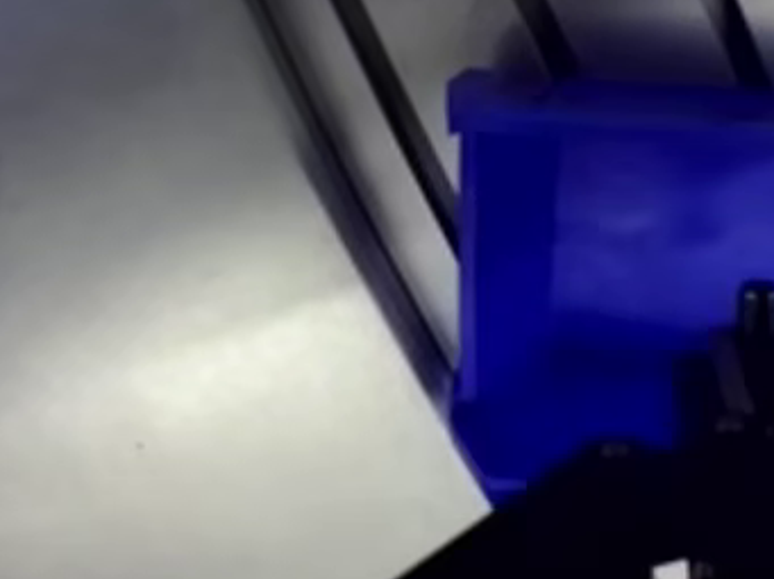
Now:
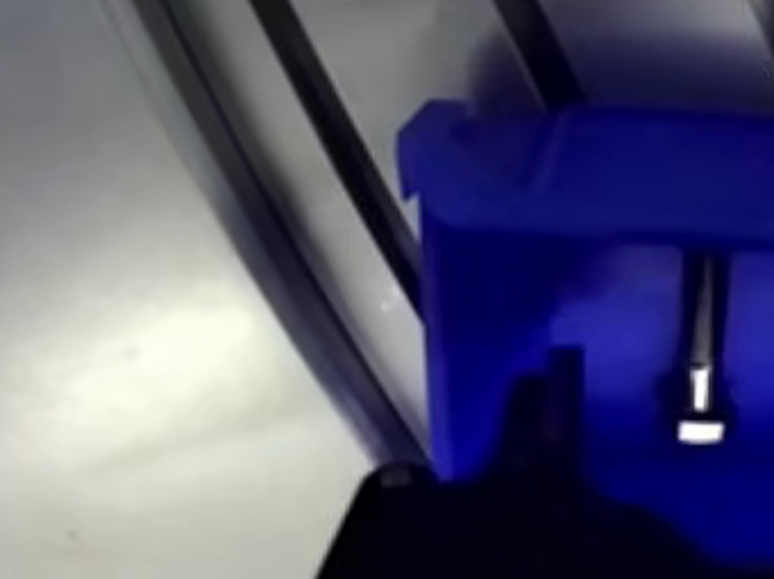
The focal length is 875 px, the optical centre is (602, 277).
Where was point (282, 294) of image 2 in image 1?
[342, 220]
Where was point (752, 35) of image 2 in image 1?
[704, 23]
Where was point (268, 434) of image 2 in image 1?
[321, 339]
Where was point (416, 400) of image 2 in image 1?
[442, 313]
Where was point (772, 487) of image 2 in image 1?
hidden
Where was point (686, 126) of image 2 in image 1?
[654, 85]
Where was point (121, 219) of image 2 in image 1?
[214, 158]
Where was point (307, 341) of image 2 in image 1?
[359, 259]
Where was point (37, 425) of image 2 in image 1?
[118, 340]
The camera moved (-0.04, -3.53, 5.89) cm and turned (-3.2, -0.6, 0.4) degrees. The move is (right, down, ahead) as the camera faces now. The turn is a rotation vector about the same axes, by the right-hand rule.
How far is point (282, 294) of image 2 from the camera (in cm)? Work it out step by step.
Same point in image 1: (342, 220)
Lens distortion: too large to triangulate
Depth: about 19.8 cm
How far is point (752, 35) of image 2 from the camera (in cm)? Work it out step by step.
Same point in image 1: (704, 23)
Lens distortion: too large to triangulate
Depth: about 17.9 cm
